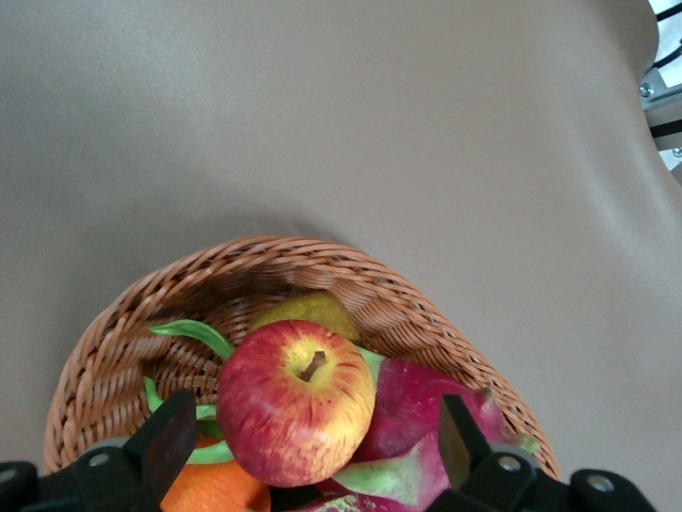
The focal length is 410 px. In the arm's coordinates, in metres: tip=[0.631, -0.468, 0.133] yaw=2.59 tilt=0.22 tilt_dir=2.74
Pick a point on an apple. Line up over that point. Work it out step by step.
Apple: pixel (296, 394)
Where the gripper would land: (318, 416)
Gap right in the image ≈ -0.008 m
Gap up in the image ≈ 0.009 m
Image right, in the arm's axes = (cos(yaw), sin(yaw)) = (cos(2.59), sin(2.59)) = (-0.852, 0.524)
Image up, in the arm's axes = (-sin(yaw), cos(yaw)) = (-0.524, -0.852)
Move = gap right × image right + gap up × image up = -0.008 × (-0.852, 0.524) + 0.009 × (-0.524, -0.852) = (0.002, -0.012) m
Goal = tip + move = (0.631, -0.468) + (0.002, -0.012) = (0.633, -0.480) m
Distance to move = √(0.002² + (-0.012)²) = 0.012 m
Lined up before moving (within 0.02 m)? 0.012 < 0.02, so yes
